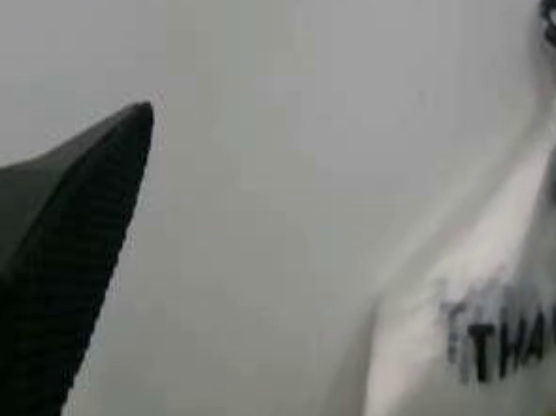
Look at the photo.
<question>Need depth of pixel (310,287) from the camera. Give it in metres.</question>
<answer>Around 0.430 metres.</answer>
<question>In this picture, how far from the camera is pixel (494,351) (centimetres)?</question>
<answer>Looks like 40.7 centimetres.</answer>
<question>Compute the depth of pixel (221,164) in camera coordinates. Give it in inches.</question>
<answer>I'd estimate 16.0 inches.</answer>
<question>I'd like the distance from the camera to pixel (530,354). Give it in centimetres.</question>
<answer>That's 42.7 centimetres.</answer>
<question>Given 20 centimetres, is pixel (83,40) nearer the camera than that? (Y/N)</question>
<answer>N</answer>
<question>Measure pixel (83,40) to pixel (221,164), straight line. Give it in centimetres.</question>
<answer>Looks like 10.2 centimetres.</answer>
